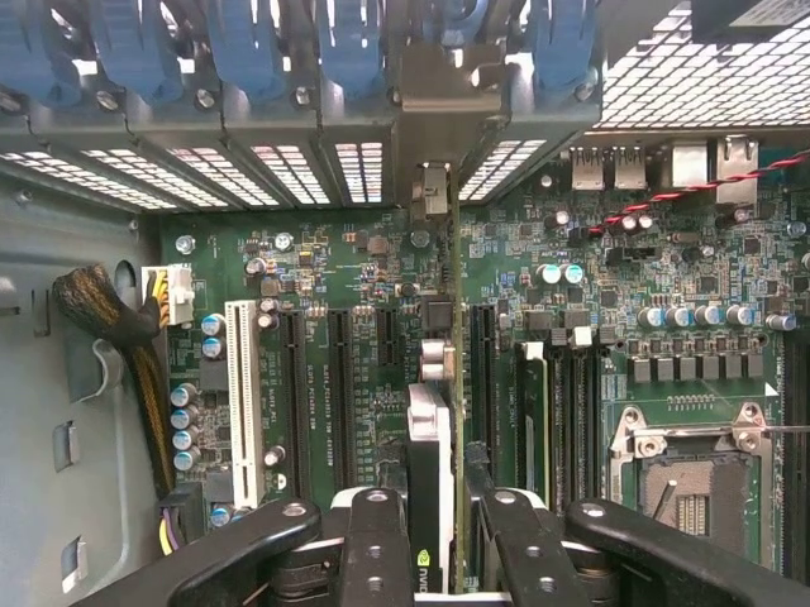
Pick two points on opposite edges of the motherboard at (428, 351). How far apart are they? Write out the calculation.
Physical size ≈ 27.8 cm
Edge pixels: (167, 338), (785, 371)
Size in pixels = √((785 − 167)² + (371 − 338)²) = 619 px
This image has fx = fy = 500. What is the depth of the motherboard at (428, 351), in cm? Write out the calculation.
Distance from the camera = focal length × physical size ÷ size in pixels = 500 × 27.8 ÷ 619 = 22.5 cm
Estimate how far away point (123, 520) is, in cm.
18.8
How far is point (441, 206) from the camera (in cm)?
14.8
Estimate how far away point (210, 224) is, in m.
0.213
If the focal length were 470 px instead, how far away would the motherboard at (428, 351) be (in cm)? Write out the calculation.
Distance from the camera = focal length × physical size ÷ size in pixels = 470 × 27.8 ÷ 619 = 21.1 cm
